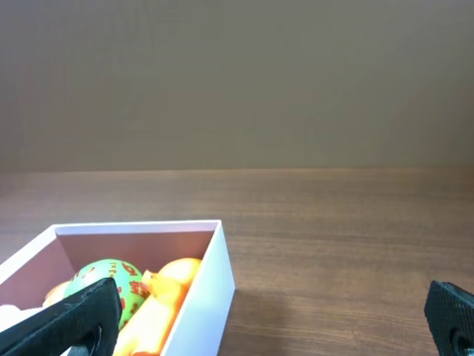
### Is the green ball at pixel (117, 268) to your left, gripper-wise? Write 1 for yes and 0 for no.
1

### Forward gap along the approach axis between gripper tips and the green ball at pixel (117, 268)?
14.3 centimeters forward.

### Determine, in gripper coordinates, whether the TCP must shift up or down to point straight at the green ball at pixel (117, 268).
Down.

